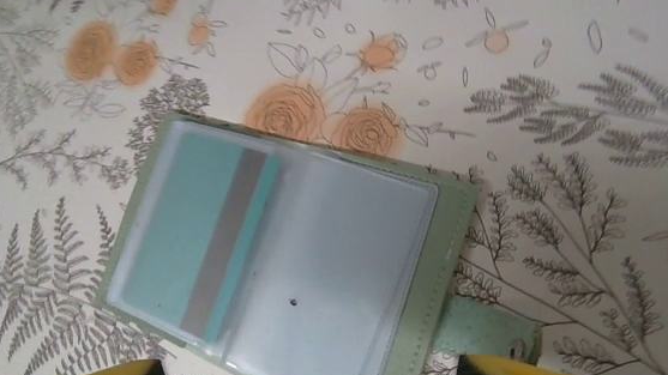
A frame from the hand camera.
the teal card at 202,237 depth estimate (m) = 0.212
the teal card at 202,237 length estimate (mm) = 87
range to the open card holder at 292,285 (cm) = 19.2
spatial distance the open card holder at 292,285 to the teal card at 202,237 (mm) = 49
